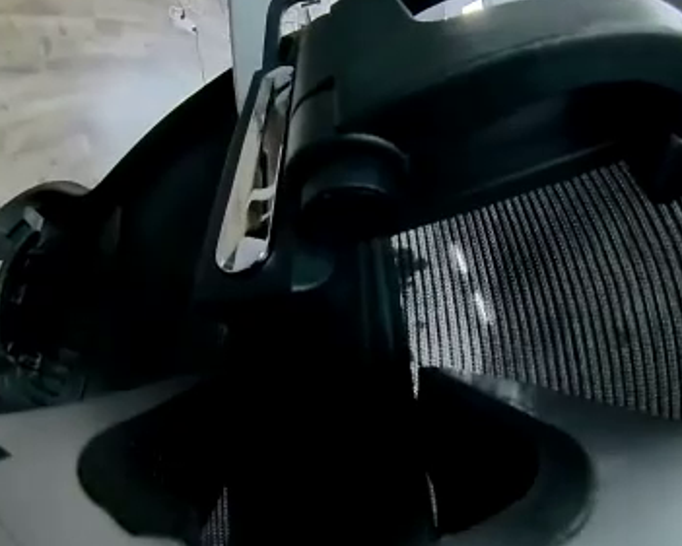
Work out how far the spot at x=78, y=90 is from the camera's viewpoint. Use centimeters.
95.6cm

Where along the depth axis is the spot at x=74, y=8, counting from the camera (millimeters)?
788mm

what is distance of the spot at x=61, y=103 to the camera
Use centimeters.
88.4cm

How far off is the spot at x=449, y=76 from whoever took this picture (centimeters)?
5.7cm

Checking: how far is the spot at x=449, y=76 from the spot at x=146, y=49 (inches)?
89.9in

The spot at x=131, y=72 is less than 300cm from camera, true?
yep

